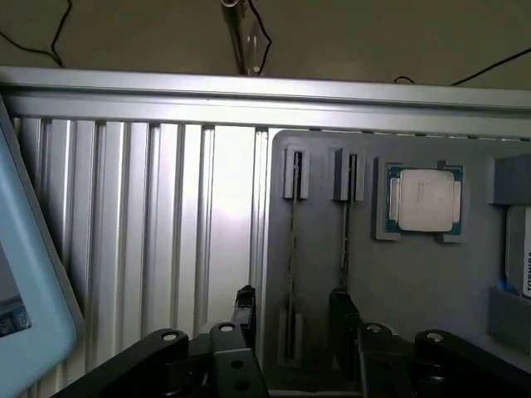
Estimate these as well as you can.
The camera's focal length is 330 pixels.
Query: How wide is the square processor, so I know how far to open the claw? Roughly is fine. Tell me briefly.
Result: The real width of the square processor is roughly 5 centimetres.
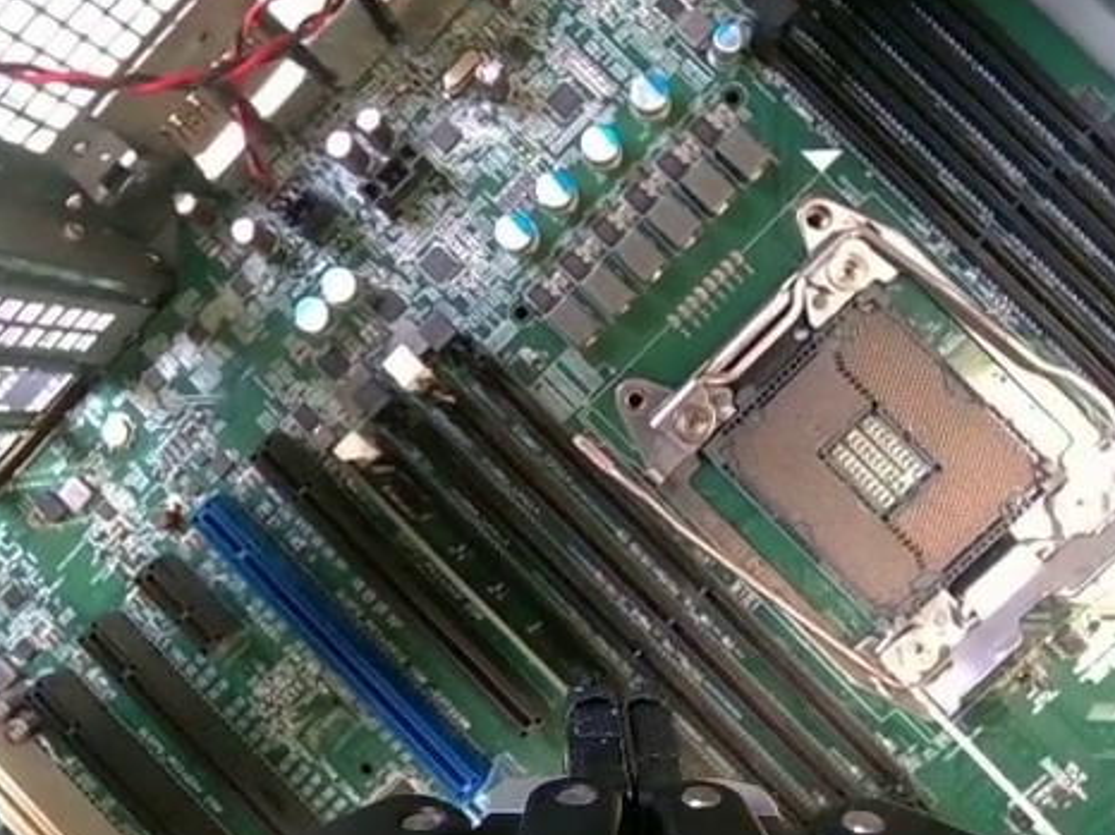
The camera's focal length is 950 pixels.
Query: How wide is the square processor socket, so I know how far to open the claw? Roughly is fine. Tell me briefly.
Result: The real width of the square processor socket is roughly 6 centimetres.
